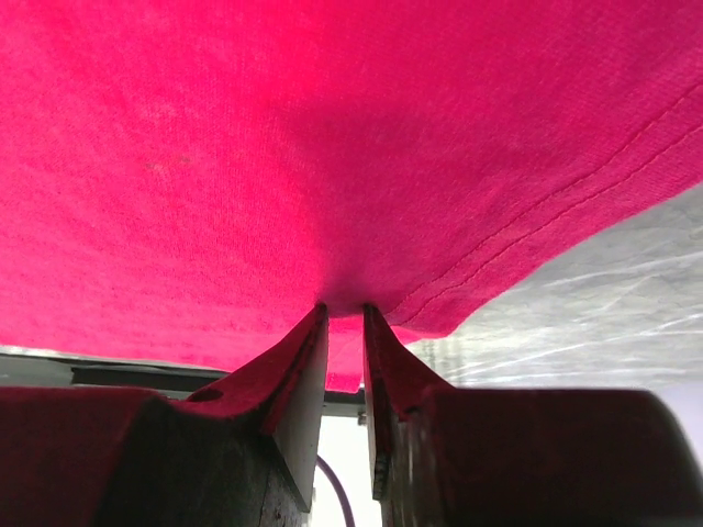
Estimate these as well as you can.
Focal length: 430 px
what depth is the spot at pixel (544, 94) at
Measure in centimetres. About 7.0 centimetres
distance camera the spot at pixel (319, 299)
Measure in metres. About 0.142 metres
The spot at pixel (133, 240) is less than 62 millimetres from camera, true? No
